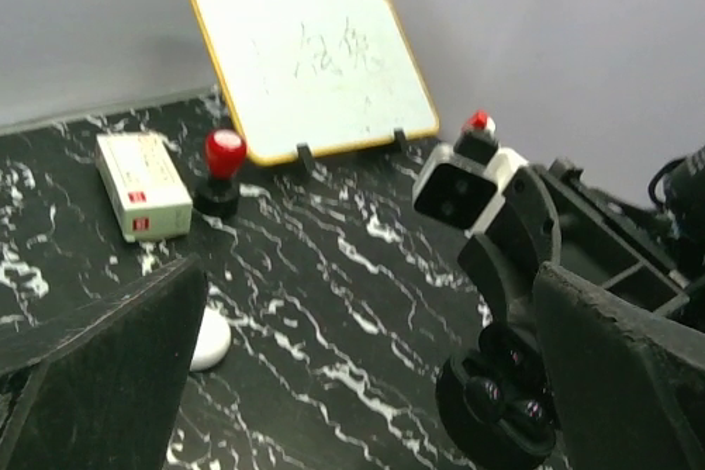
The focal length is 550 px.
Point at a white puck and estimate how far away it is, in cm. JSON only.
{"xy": [210, 341], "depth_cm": 38.6}
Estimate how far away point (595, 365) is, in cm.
10.6
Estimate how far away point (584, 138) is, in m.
0.70
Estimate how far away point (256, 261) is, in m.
0.48
